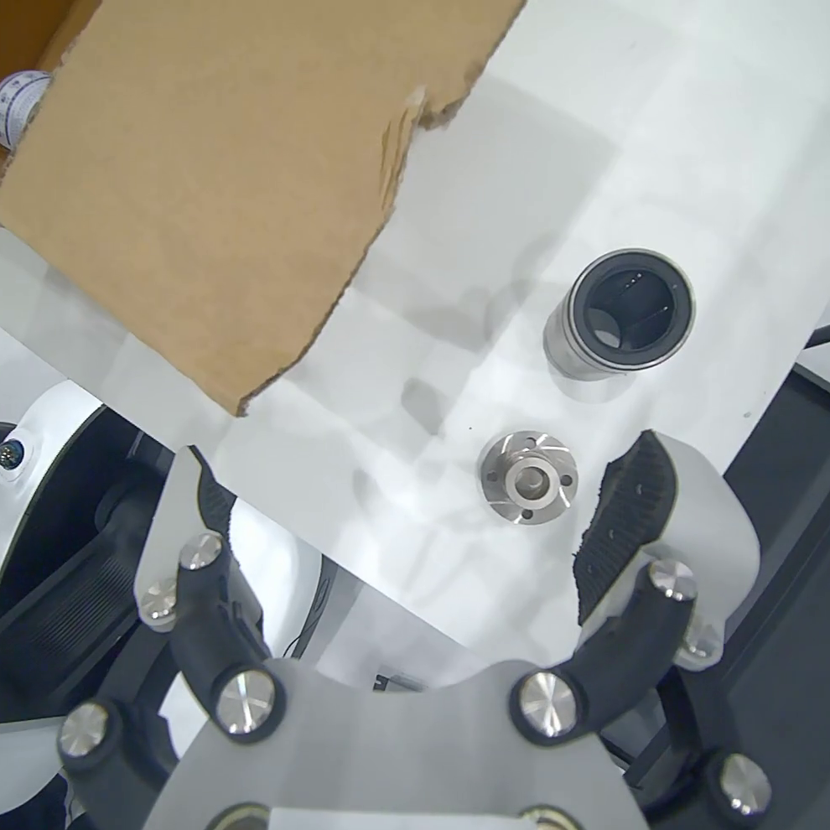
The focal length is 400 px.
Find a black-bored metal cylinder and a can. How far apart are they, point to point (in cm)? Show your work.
Black-bored metal cylinder: at (619, 314), depth ≈ 21.9 cm
Can: at (21, 92), depth ≈ 21.5 cm
Gap across the image ≈ 37.8 cm
Depth gap = 21.9 − 21.5 = 0.4 cm
Total distance = √(gap across the image² + depth gap²) = √(37.8² + 0.4²) = 37.8 cm
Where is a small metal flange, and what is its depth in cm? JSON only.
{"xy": [527, 490], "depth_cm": 23.2}
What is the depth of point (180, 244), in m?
0.092
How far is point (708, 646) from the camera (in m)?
0.072
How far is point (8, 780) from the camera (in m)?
0.389
